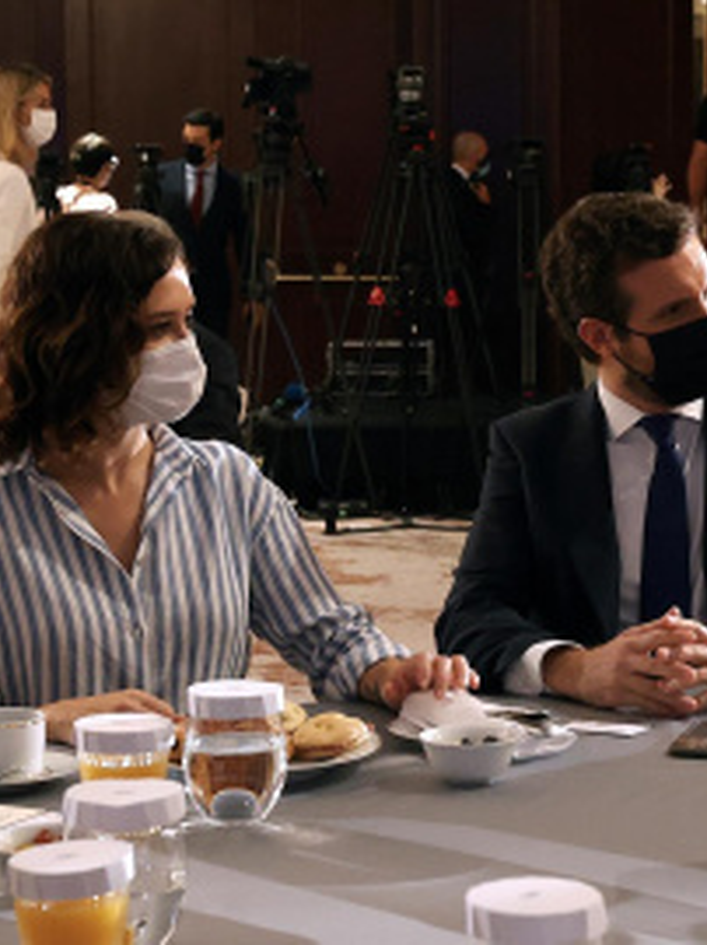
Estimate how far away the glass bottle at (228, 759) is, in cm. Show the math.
Endpoints: (235, 679), (235, 823)
True span ≈ 12.9 cm
Span in pixels = 823 − 679 = 144 px
Focal length ≈ 2170 px
Depth = focal length × true span / span in pixels = 2170 × 12.9 / 144 = 194.4 cm
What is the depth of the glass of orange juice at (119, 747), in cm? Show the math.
Endpoints: (74, 744), (176, 739)
True span ≈ 8.9 cm
Span in pixels = √((176 − 74)² + (744 − 739)²) = 102 px
Depth = focal length × true span / span in pixels = 2170 × 8.9 / 102 = 189.3 cm
